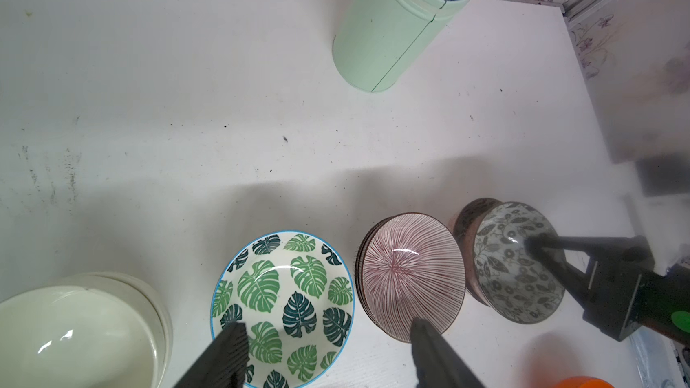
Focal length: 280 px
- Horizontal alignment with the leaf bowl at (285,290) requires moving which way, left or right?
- Left
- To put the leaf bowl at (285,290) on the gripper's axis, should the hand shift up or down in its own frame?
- Down
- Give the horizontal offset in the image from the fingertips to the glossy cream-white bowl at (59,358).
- Left 20.1 centimeters
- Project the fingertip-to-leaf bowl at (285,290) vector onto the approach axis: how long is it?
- 13.8 centimeters
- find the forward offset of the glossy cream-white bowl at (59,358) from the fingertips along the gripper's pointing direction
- 6.3 centimeters
